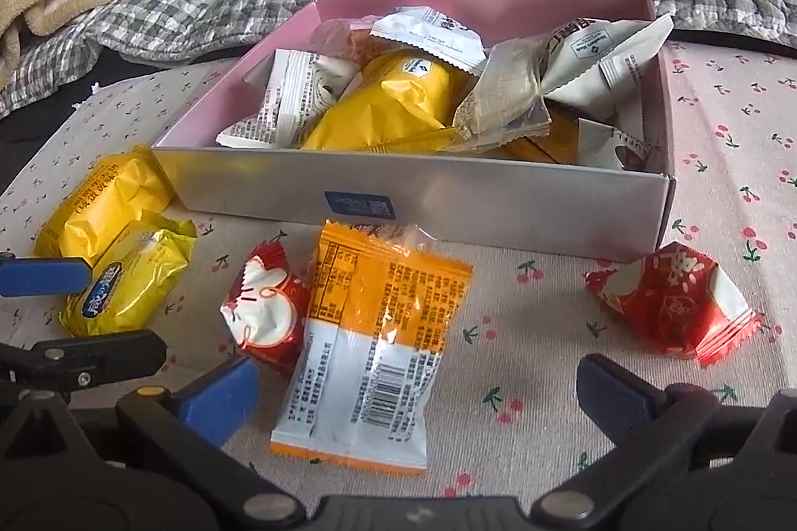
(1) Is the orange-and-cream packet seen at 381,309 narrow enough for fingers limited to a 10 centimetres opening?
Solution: yep
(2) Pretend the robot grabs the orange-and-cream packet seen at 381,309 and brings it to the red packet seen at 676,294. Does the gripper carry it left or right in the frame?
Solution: right
